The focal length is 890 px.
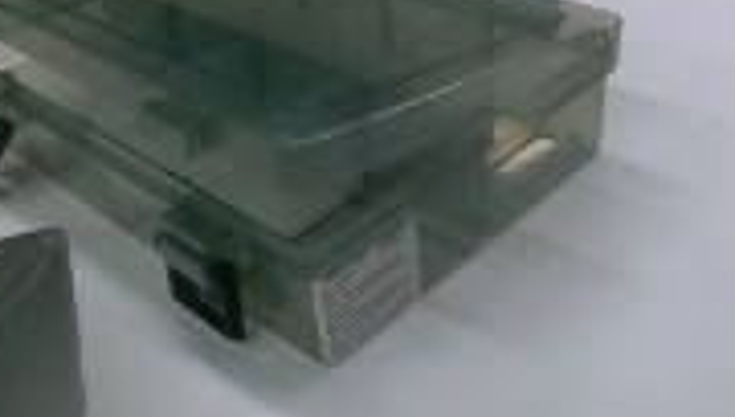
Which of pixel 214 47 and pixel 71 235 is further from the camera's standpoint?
pixel 214 47

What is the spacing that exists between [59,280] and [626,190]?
0.698 ft

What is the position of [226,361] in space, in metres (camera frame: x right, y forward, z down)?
(-0.036, 0.229, 0.039)

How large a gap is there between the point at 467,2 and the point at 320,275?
137mm

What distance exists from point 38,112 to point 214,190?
0.082 m

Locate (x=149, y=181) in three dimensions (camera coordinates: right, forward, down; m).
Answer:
(-0.057, 0.237, -0.007)

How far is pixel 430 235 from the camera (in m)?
0.228

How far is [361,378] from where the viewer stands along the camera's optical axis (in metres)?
0.220

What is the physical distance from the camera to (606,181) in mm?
274

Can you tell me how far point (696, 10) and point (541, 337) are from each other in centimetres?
20.4

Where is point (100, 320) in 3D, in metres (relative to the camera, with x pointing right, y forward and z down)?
(-0.073, 0.247, 0.031)

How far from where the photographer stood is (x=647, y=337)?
0.720 feet

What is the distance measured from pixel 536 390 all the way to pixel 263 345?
0.234 feet

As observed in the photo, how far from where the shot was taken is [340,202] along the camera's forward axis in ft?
0.687

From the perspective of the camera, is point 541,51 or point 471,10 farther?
point 471,10

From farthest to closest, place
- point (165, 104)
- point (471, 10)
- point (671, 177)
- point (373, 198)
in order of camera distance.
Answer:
1. point (471, 10)
2. point (671, 177)
3. point (165, 104)
4. point (373, 198)

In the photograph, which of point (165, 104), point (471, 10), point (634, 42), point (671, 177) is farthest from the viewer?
point (634, 42)

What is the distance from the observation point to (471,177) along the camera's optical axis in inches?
8.81

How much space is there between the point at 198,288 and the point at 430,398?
0.067 meters

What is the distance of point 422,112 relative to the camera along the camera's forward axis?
0.710 ft

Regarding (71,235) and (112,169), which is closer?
(112,169)

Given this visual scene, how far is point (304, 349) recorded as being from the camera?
224mm

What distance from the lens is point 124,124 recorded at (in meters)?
0.252
